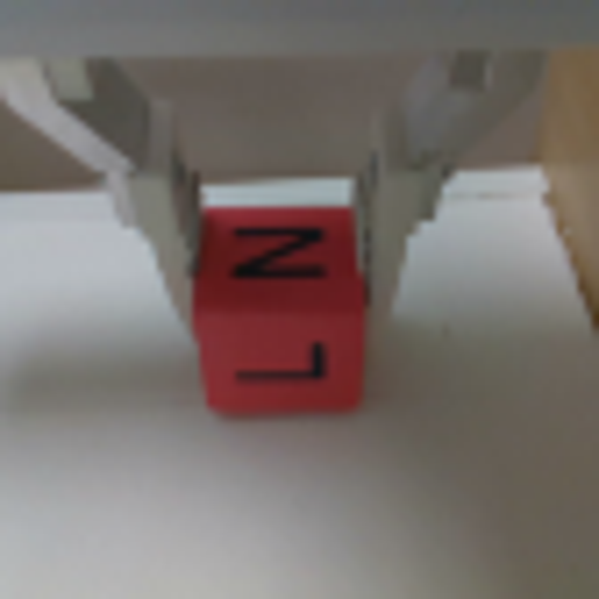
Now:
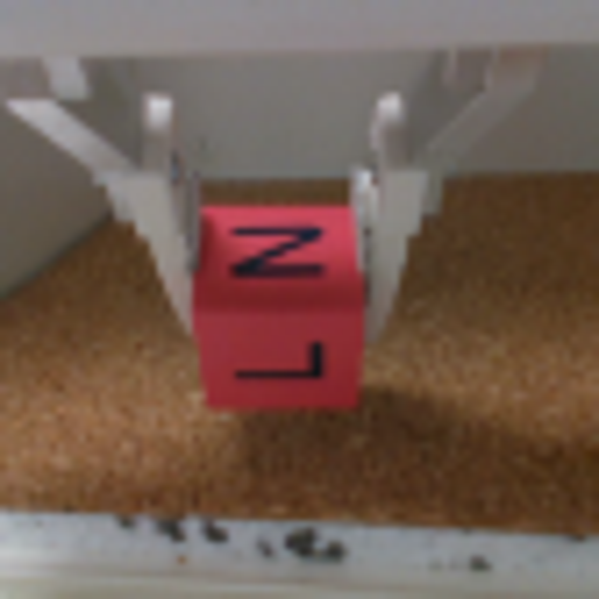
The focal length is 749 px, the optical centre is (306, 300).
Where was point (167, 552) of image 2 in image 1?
out of view
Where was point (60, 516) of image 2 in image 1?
out of view
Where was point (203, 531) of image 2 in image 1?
out of view
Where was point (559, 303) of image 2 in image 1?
out of view
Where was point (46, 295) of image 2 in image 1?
out of view
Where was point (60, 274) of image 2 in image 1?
out of view
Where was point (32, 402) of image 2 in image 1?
out of view
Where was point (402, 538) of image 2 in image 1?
out of view
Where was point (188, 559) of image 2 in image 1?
out of view
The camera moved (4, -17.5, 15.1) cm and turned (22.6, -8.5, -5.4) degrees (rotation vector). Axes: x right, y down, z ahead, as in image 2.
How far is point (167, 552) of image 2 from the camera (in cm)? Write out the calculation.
In image 1: out of view, so can't triangulate
Depth ≈ 18.0 cm
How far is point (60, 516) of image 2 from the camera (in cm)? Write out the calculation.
In image 1: out of view, so can't triangulate
Depth ≈ 18.2 cm
